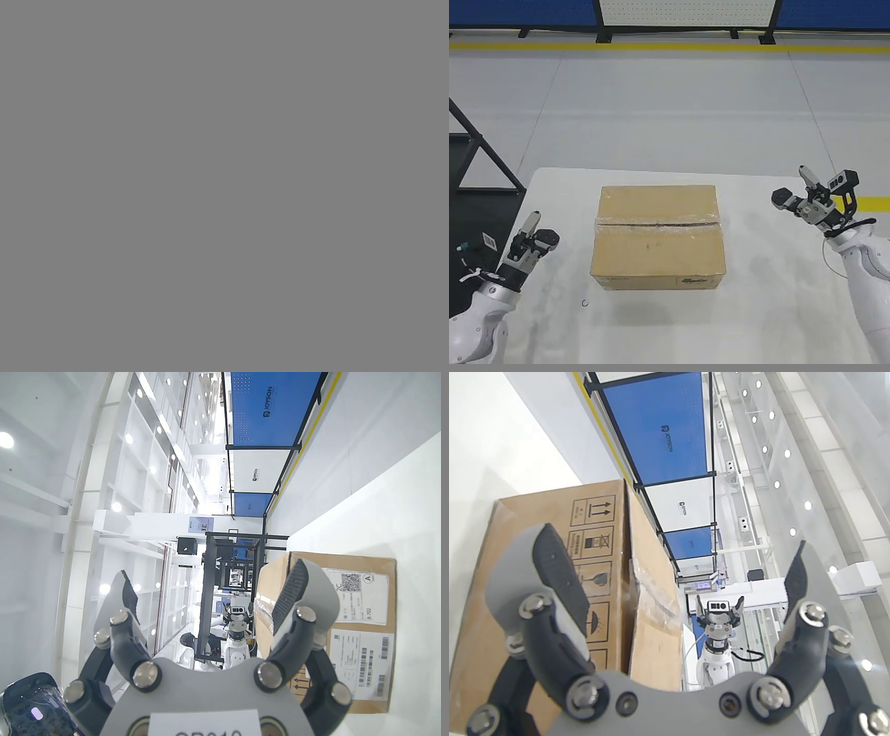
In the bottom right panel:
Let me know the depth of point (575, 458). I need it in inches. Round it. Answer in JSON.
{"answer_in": 73}
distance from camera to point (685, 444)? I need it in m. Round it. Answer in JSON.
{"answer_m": 2.83}
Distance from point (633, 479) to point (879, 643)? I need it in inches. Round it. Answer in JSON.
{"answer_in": 211}
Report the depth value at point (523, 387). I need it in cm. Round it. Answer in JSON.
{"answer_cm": 131}
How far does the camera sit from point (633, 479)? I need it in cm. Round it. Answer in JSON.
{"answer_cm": 345}
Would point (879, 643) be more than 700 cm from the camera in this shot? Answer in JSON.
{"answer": false}
